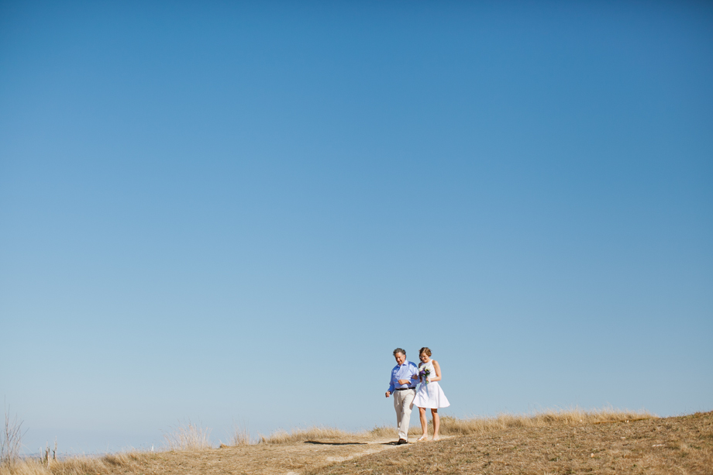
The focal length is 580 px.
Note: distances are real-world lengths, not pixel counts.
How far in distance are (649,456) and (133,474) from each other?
10.4 meters

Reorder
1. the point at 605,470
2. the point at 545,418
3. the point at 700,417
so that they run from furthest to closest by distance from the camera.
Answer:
the point at 545,418
the point at 700,417
the point at 605,470

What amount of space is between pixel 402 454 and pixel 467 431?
6297mm

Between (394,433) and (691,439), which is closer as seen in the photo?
(691,439)

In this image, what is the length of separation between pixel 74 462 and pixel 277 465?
214 inches

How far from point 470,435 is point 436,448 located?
214 centimetres

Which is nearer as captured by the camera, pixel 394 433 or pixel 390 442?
pixel 390 442

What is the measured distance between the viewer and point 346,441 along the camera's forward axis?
16.7 metres

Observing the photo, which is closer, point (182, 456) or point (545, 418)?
point (182, 456)

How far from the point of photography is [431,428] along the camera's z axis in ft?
61.4

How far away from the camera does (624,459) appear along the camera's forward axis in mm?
8931

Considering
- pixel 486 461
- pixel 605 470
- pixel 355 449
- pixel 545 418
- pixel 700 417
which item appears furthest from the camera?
pixel 545 418

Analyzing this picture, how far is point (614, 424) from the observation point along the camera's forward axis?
40.5 feet

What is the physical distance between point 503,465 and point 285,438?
10242mm

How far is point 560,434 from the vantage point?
11.7 meters

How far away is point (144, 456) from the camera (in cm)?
1455

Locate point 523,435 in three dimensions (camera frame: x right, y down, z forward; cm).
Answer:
(353, 421, 1214)

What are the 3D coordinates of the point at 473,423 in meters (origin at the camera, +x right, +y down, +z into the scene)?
(3.65, 5.84, 17.97)

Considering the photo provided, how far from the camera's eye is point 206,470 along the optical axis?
1258 centimetres

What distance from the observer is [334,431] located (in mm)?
18622

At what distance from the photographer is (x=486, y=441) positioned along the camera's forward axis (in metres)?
12.0

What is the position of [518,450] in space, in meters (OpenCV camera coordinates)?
(2.96, 3.91, 10.50)

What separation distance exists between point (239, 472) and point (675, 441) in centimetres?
838
